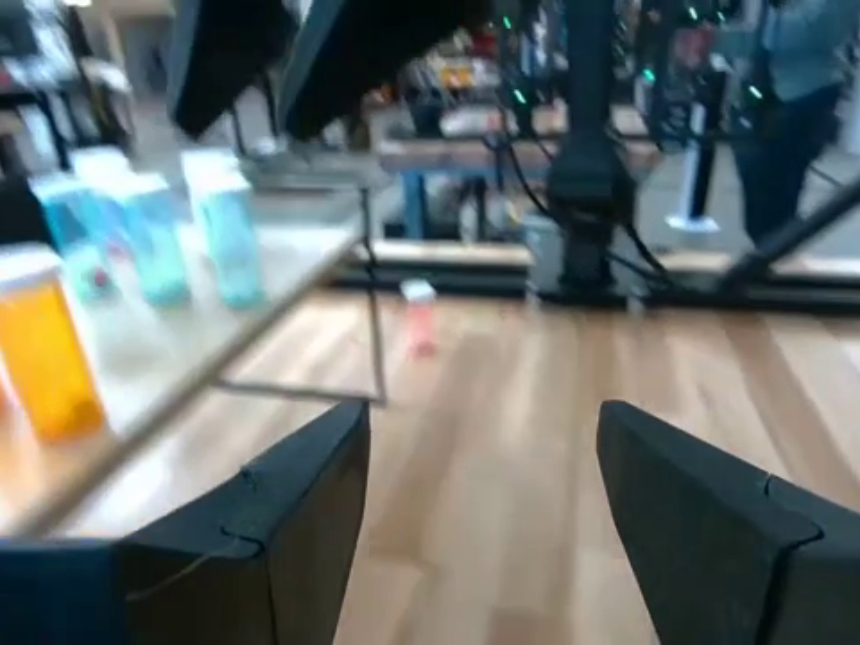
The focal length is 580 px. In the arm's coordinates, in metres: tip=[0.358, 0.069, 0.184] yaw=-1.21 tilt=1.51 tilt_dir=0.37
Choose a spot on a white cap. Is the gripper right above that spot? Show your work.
White cap: pixel (2, 269)
Spot straight below the gripper: below the picture
Gap right in the picture ≈ -0.146 m
Gap up in the picture ≈ 0.078 m
Picture right, in the arm's axes = (cos(yaw), sin(yaw)) = (cos(-1.21), sin(-1.21)) = (0.353, -0.936)
Picture up, in the arm's axes = (-sin(yaw), cos(yaw)) = (0.936, 0.353)
Move = gap right · picture right + gap up · picture up = -0.146 · (0.353, -0.936) + 0.078 · (0.936, 0.353) = (0.021, 0.164) m
Target = tip + move = (0.358, 0.069) + (0.021, 0.164) = (0.379, 0.233) m
Length of the move = √(0.021² + 0.164²) = 0.165 m
Lined up (within 0.02 m)? 0.165 ≥ 0.02, so no
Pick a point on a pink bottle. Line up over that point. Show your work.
Pink bottle: pixel (416, 289)
Spot straight below the gripper: below the picture
Gap right in the picture ≈ -0.043 m
Gap up in the picture ≈ 0.421 m
Picture right, in the arm's axes = (cos(yaw), sin(yaw)) = (cos(-1.21), sin(-1.21)) = (0.353, -0.936)
Picture up, in the arm's axes = (-sin(yaw), cos(yaw)) = (0.936, 0.353)
Move = gap right · picture right + gap up · picture up = -0.043 · (0.353, -0.936) + 0.421 · (0.936, 0.353) = (0.379, 0.189) m
Target = tip + move = (0.358, 0.069) + (0.379, 0.189) = (0.737, 0.258) m
Length of the move = √(0.379² + 0.189²) = 0.424 m
Already lined up (within 0.02 m)? 0.424 ≥ 0.02, so no
